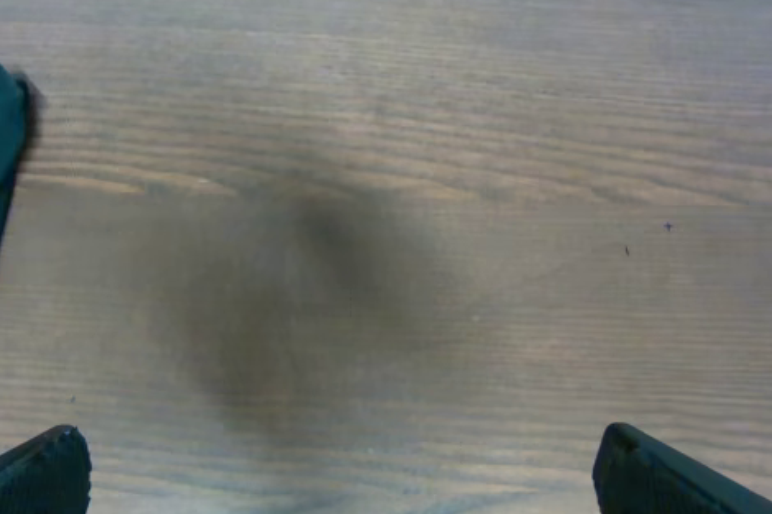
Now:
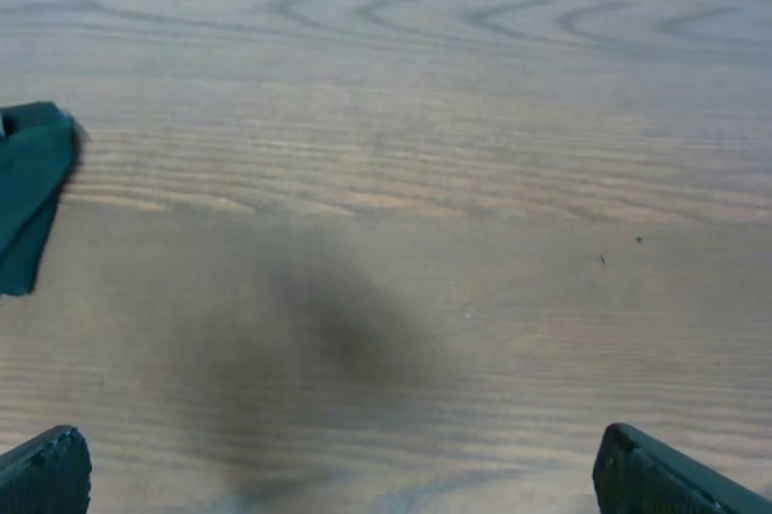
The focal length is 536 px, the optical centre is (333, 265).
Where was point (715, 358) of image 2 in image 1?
[741, 366]
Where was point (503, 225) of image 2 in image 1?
[518, 210]
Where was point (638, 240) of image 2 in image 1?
[667, 227]
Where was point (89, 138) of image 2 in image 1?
[47, 103]
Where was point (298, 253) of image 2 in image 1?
[288, 245]
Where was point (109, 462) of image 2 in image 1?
hidden
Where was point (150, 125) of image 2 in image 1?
[117, 86]
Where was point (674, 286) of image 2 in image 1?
[703, 282]
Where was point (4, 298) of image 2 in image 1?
out of view
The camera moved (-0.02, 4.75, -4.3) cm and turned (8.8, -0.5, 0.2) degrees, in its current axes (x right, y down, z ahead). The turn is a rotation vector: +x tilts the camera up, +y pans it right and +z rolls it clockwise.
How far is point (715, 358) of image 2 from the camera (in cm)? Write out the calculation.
Same point in image 1: (741, 366)
Lens distortion: small
Corrected for the turn = (741, 366) rotated by (-8.8, 0.5, -0.2) degrees = (766, 454)
Shift in y = 454 - 358 = 96 px
Pixels from centre = 454 - 265 = 189 px
Depth = (focal length · move down - pixels from centre · move ahead) / shift = (536 · 4.75 - 189 · (-4.3)) / 96 = (2546 - (-812.7)) / 96 = 3358.7 / 96 = 35.0 cm
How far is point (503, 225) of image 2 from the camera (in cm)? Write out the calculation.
Same point in image 1: (518, 210)
Lens distortion: small
Corrected for the turn = (518, 210) rotated by (-8.8, 0.5, -0.2) degrees = (522, 292)
Shift in y = 292 - 225 = 67 px
Pixels from centre = 292 - 265 = 27 px
Depth = (focal length · move down - pixels from centre · move ahead) / shift = (536 · 4.75 - 27 · (-4.3)) / 67 = (2546 - (-116.1)) / 67 = 2662.1 / 67 = 39.7 cm
